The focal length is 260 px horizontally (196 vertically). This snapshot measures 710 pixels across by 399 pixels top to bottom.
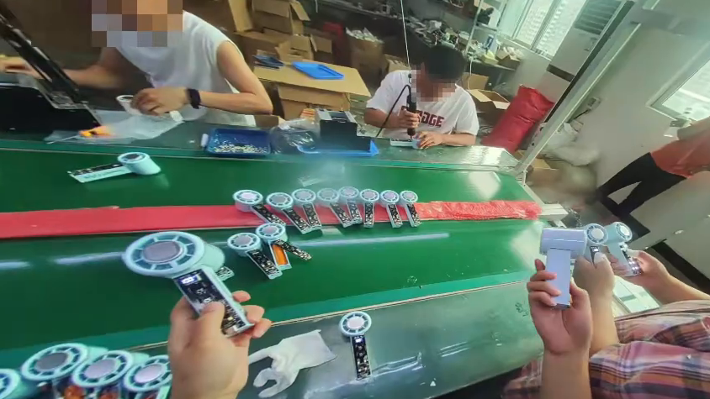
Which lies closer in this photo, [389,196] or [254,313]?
[254,313]

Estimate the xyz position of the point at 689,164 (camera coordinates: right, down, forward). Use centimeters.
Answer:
(227.2, -39.7, 125.0)

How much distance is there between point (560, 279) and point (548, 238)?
0.077 m

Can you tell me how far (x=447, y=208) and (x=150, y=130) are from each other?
0.965 metres

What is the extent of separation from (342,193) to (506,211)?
1.918 ft

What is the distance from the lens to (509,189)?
3.831 ft

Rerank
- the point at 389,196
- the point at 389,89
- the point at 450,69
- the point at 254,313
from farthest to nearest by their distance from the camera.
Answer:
the point at 389,89 → the point at 450,69 → the point at 389,196 → the point at 254,313

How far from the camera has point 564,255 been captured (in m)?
0.273

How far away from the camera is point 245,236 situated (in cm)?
77.8

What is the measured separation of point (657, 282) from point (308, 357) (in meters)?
0.724

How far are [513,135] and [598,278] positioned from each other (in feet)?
9.302

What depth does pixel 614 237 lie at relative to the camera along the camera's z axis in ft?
1.333

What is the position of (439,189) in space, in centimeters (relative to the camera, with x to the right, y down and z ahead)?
(57.4, -11.2, 182.9)

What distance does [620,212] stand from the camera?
179.6 cm

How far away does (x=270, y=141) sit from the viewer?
1176 millimetres

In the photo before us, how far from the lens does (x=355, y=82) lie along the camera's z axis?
9.035 feet

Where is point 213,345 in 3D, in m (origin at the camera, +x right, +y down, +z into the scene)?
(-0.125, 0.178, 0.279)

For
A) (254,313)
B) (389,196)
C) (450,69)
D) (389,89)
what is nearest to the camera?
(254,313)

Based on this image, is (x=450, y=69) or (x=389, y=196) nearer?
(x=389, y=196)

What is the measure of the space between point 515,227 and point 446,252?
0.333 meters

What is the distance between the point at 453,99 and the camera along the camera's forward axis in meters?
1.211

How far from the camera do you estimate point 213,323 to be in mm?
297
